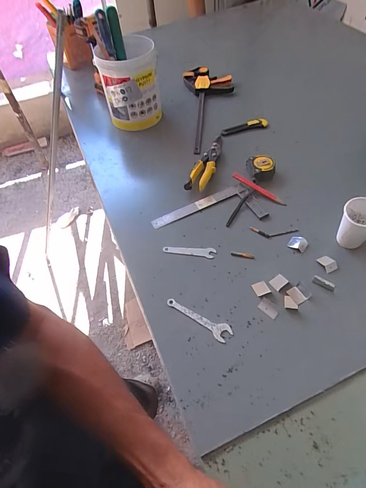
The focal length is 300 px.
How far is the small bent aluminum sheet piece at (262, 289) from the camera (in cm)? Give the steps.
Edge pixels: (254, 292), (268, 287)
Actual size across the view: about 3.0 cm
Size in pixels = sqrt((268 - 254)^2 + (292 - 287)^2) = 15 px
Depth = focal length * actual size / size in pixels = 300 * 3.0 / 15 = 60.0 cm
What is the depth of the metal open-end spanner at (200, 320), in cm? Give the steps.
Edge pixels: (167, 300), (225, 342)
Actual size across the view: about 13.5 cm
Size in pixels = sqrt((225 - 167)^2 + (342 - 300)^2) = 72 px
Depth = focal length * actual size / size in pixels = 300 * 13.5 / 72 = 56.2 cm
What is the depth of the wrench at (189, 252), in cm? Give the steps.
Edge pixels: (162, 250), (216, 252)
Actual size across the view: about 11.8 cm
Size in pixels = sqrt((216 - 162)^2 + (252 - 250)^2) = 54 px
Depth = focal length * actual size / size in pixels = 300 * 11.8 / 54 = 65.6 cm
